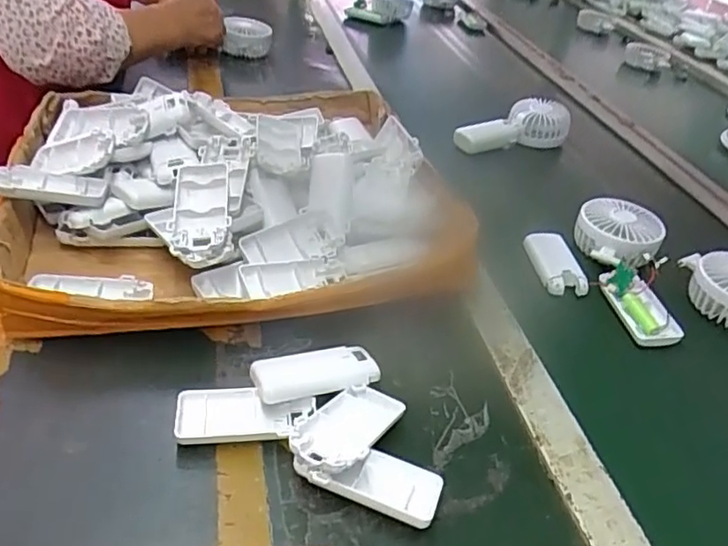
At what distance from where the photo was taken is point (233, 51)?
3.139 ft

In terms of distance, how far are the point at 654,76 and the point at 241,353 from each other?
1.128 metres

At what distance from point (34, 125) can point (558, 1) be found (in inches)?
57.98

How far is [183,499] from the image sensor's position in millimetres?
383

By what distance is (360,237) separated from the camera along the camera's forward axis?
57.0 centimetres

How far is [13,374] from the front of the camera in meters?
0.439

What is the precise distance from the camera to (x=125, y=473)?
0.393 meters

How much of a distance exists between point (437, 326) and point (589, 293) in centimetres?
18.6

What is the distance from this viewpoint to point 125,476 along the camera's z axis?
1.284 feet

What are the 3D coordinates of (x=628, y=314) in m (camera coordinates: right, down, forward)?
(0.256, 0.041, 0.585)

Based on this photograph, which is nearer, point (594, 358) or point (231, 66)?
point (594, 358)

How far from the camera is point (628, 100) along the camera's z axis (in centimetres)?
124.4

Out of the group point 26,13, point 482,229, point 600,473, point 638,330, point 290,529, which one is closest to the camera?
point 290,529

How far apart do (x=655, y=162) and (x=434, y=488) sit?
2.134ft

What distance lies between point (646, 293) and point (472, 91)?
82.0 cm

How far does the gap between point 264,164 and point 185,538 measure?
1.121ft

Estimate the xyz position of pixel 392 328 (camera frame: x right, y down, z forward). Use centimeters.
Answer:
(2.4, 4.6, 51.0)

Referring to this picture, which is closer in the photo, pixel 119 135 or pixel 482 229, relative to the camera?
pixel 119 135

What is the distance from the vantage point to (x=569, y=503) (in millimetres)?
410

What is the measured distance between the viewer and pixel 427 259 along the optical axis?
53.6cm

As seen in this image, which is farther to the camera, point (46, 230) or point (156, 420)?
point (46, 230)

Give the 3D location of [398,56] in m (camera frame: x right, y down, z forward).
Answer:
(0.069, -0.441, 1.237)

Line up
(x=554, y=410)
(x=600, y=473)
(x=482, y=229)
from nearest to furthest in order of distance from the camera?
1. (x=600, y=473)
2. (x=554, y=410)
3. (x=482, y=229)
